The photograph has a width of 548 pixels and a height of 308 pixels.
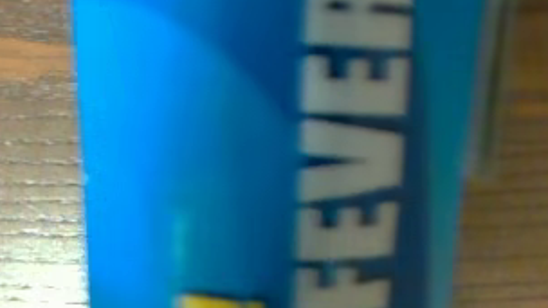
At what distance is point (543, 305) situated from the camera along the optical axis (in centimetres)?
14.3

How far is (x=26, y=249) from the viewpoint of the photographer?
0.137 meters

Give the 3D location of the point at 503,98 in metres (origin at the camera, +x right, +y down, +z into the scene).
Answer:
(0.051, -0.012, 0.136)

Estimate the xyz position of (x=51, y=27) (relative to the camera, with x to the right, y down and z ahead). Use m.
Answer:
(-0.051, -0.029, 0.131)

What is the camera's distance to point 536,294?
0.142m

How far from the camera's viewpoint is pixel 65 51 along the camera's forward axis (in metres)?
0.132

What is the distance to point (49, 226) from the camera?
0.137 meters

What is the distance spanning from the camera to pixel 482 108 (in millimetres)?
137

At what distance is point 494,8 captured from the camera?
134mm

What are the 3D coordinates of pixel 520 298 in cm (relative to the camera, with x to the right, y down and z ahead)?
(5.8, 3.4, 14.2)

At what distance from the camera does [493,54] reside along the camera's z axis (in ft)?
0.444

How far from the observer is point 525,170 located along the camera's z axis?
0.454 ft
